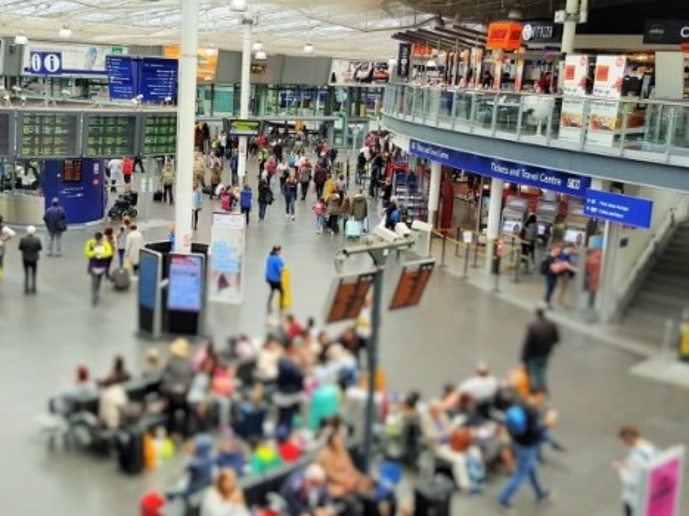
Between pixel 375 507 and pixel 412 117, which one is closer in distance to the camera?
pixel 375 507

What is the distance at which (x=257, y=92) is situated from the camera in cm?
5262

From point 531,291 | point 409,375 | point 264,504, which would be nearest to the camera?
point 264,504

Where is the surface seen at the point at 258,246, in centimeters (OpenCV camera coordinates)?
(-204, -26, 2176)

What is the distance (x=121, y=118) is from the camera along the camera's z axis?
22.6 m

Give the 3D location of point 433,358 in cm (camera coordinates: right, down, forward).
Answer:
(108, 124, 1143)

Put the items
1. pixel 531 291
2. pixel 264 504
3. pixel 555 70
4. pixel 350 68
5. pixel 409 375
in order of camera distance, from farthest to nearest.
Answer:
pixel 350 68 > pixel 555 70 > pixel 531 291 > pixel 409 375 > pixel 264 504

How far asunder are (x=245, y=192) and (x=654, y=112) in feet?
40.1

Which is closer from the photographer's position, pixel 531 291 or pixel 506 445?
pixel 506 445

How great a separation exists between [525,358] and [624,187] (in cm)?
601

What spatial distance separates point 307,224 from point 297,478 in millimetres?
17779

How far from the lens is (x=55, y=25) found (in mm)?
41586

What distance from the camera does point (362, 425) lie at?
9.66 meters

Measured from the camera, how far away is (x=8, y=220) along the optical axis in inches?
872

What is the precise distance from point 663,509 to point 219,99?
4430cm

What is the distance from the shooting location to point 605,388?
36.6ft

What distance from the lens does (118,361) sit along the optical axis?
9873mm

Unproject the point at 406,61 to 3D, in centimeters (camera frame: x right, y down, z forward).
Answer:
(247, -789, 3670)

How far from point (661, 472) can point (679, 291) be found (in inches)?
193

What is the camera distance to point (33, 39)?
41.4 metres

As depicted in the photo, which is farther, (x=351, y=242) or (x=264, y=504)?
(x=351, y=242)

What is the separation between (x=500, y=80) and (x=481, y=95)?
10070 millimetres

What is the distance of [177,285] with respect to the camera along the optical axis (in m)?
13.3
